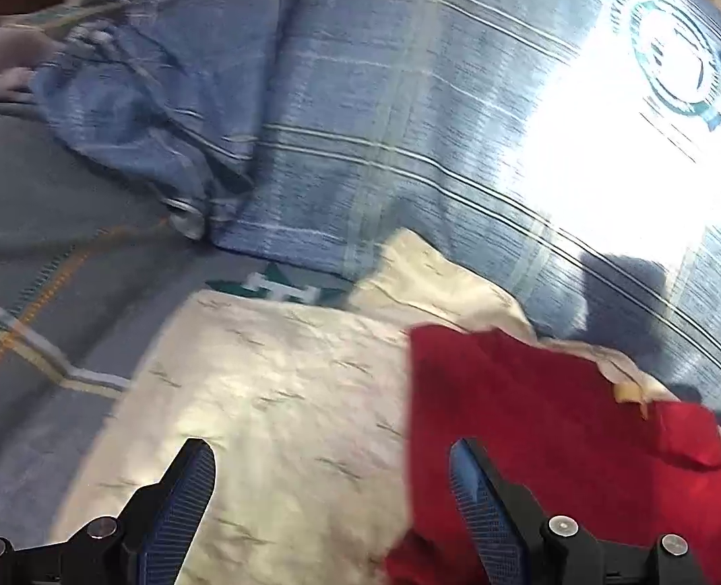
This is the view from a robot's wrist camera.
Q1. The point at (428,112) farther than the cream cloth at (259,415) by? Answer in a sentence.
A1. The depth offset of the point at (428,112) relative to the cream cloth at (259,415) is 100 mm.

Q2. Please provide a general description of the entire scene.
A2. Several fabrics lie together, including a blue plaid one at the top, a cream one with small dark markings, and a plain red one on the right. A grey fabric with stripes is visible on the left, and bright light falls on the upper right. Two dark gripper fingers extend into view from the bottom edge.

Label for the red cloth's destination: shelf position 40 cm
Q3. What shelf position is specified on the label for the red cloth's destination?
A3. The specified shelf position is 40 cm.

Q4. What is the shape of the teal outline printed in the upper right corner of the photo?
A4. The teal outline is circular.

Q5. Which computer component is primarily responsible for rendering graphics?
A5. The graphics processing unit

Q6. Are the camera and the spot at pixel (393,103) separated by more than 400 mm? Yes or no?
A6. No.

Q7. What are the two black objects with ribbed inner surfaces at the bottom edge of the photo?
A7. Gripper fingers

